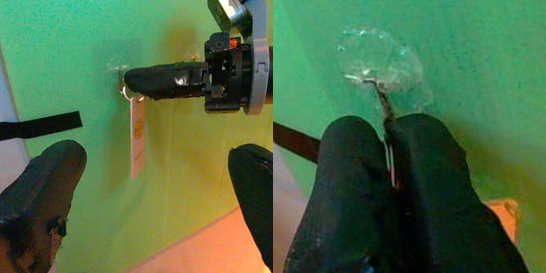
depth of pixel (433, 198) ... 76mm
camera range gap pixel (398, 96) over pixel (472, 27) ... 21mm
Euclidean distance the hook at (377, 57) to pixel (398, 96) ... 10mm
